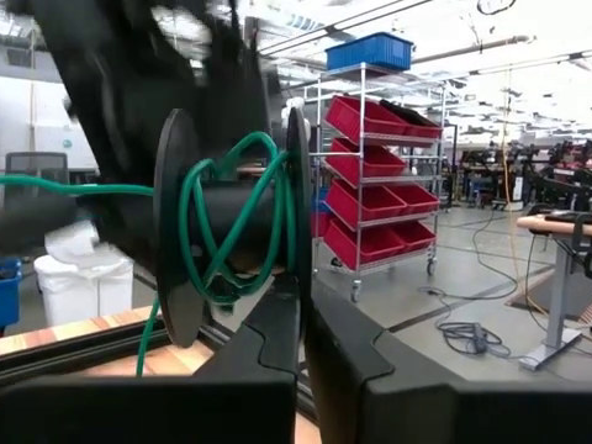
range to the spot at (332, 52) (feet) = 10
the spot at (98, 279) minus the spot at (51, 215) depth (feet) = 5
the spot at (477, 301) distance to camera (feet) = 10
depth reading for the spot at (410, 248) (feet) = 12
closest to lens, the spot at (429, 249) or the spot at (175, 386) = spot at (175, 386)
